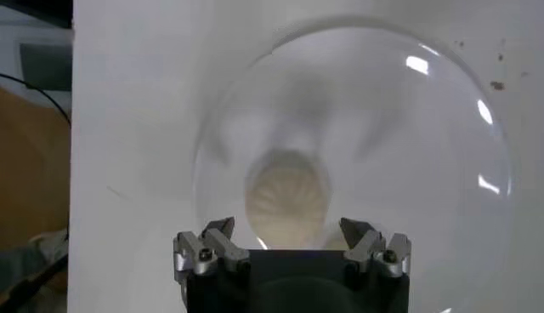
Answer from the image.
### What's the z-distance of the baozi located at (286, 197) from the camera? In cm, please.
29.3 centimetres

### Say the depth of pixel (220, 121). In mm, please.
273 millimetres

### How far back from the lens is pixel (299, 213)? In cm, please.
29.4 centimetres

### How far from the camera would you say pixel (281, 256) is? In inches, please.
6.3 inches

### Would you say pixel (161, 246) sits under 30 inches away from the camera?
Yes

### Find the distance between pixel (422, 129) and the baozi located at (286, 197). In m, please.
0.158 metres

